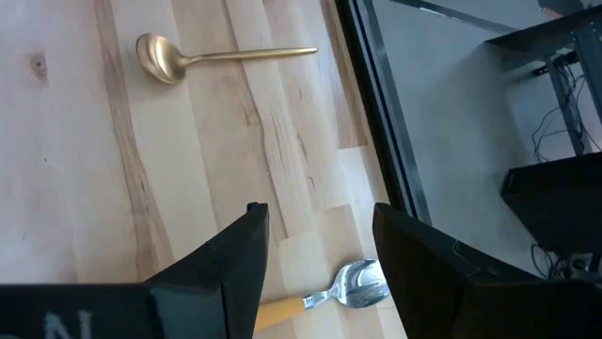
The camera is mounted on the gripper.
If x runs from the photo's left edge rightward, is the gold spoon at <160, 56>'s x minus the orange-handled spoon at <350, 287>'s x positive?
=> No.
After mirroring the image left-to-right, would the orange-handled spoon at <350, 287> sit to the left or right of the gold spoon at <160, 56>?
=> Left.
